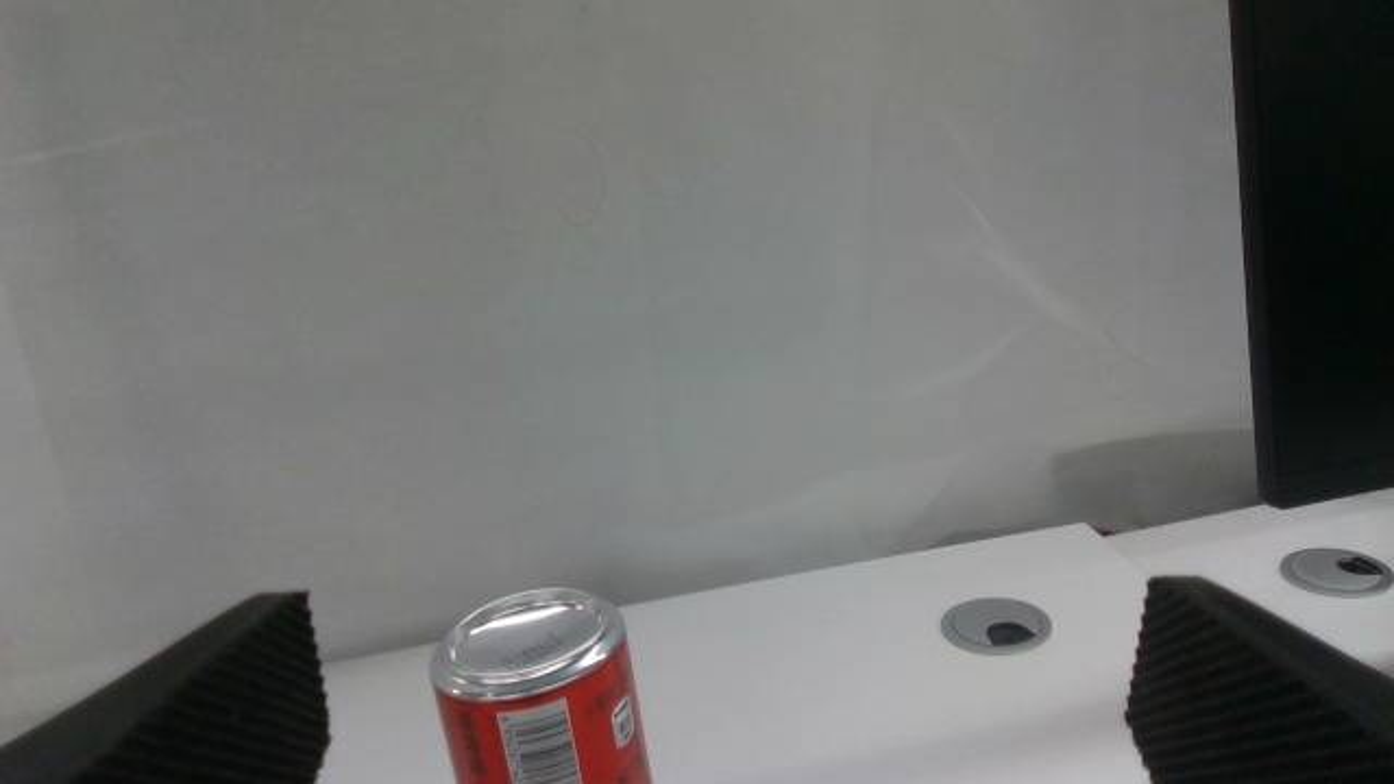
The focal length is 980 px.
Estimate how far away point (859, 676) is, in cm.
50.3
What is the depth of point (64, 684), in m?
0.577
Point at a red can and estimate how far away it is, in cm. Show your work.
Pixel: (547, 695)
Opposite edges: (440, 712), (633, 679)
Apparent size = √((633 - 440)² + (712 - 679)²) = 196 px
True size ≈ 5.4 cm
Distance = focal length · true size / apparent size = 980 · 5.4 / 196 = 27.0 cm
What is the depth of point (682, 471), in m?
0.626
